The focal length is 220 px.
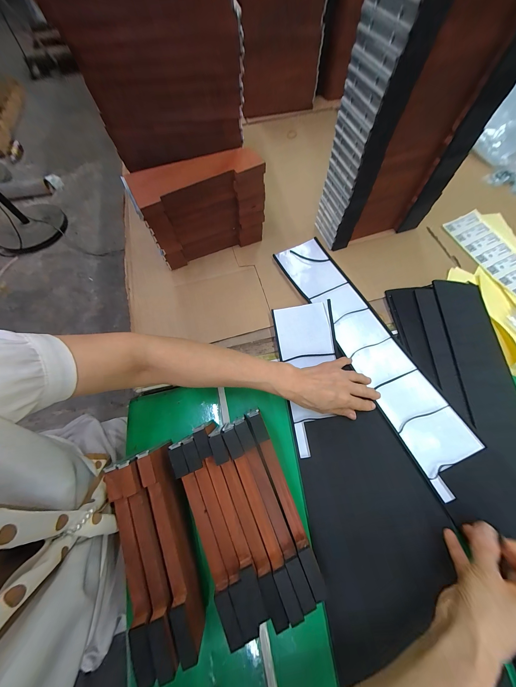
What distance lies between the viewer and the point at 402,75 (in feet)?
0.803

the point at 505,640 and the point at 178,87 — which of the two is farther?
the point at 178,87

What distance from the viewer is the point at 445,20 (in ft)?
0.704

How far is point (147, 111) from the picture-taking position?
31.3 centimetres

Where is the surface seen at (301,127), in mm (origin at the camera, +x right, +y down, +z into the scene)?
(126, -623, 645)

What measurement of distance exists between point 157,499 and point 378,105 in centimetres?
53.8

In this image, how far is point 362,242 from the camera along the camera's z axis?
0.481 meters

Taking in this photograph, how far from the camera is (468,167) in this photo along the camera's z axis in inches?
21.37

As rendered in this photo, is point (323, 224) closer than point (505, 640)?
No

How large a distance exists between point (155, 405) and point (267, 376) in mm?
201

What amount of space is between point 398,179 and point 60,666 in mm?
668

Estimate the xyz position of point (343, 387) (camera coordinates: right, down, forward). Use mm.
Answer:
(118, 61, 310)

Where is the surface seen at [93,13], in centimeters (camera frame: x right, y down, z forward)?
(-17.9, -35.8, 24.3)

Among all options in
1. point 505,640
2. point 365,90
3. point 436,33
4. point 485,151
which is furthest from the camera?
point 485,151

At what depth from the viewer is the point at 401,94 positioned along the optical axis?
0.852 feet

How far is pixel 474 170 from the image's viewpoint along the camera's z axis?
0.542 m

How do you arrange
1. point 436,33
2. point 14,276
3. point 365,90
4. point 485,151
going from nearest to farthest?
point 436,33
point 365,90
point 485,151
point 14,276

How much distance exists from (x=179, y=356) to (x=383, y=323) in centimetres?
35.5

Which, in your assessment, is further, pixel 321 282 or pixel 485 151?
pixel 485 151

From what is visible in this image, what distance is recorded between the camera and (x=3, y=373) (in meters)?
0.162

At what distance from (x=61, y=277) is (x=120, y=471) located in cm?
154.2

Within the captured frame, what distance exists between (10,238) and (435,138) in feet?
6.653

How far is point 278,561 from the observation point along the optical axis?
0.813 ft
